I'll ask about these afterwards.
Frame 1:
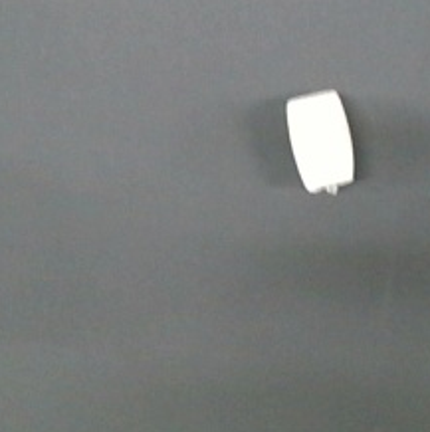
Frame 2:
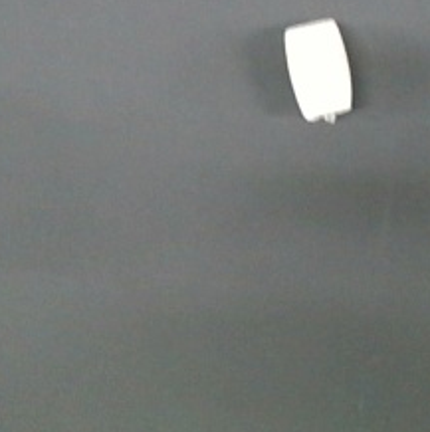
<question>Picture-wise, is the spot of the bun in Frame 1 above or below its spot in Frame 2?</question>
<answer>below</answer>
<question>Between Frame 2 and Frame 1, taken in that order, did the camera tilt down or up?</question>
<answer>up</answer>
